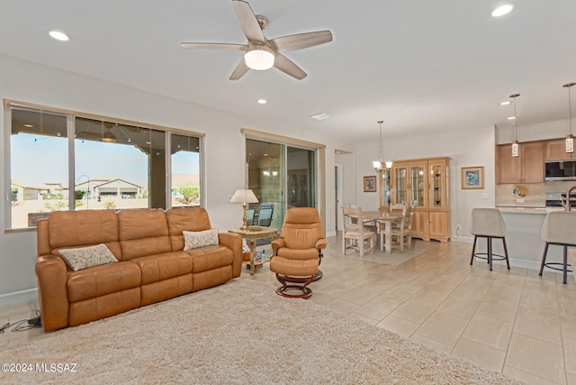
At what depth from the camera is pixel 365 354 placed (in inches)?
80.0

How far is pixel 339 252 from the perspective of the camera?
545 centimetres

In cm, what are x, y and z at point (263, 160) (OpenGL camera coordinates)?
(-53, 70, -585)

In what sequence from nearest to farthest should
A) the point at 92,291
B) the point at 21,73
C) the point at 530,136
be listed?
the point at 92,291, the point at 21,73, the point at 530,136

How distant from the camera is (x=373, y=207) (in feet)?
26.4

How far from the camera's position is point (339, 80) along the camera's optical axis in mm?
3623

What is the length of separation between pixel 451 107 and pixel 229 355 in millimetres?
5036

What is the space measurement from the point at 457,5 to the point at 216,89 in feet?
9.85

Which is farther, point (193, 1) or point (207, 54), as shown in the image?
point (207, 54)

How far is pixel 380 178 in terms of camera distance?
7.62 meters

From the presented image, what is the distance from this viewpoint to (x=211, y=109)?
15.8 ft

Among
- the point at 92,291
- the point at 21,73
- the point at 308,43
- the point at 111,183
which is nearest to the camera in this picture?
the point at 308,43

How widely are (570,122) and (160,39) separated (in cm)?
721

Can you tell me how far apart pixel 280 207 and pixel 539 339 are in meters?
4.63

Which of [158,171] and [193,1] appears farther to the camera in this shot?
[158,171]

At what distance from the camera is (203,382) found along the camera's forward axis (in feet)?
5.73

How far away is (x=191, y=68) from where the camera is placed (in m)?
3.28

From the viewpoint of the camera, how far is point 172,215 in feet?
12.3

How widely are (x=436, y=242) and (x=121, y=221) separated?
6.33m

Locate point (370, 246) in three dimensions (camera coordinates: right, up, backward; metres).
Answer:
(1.73, -1.13, -5.71)

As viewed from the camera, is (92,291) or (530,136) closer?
(92,291)

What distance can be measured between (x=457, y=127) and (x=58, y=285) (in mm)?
7401

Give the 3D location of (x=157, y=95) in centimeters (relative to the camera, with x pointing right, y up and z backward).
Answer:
(-200, 150, -419)
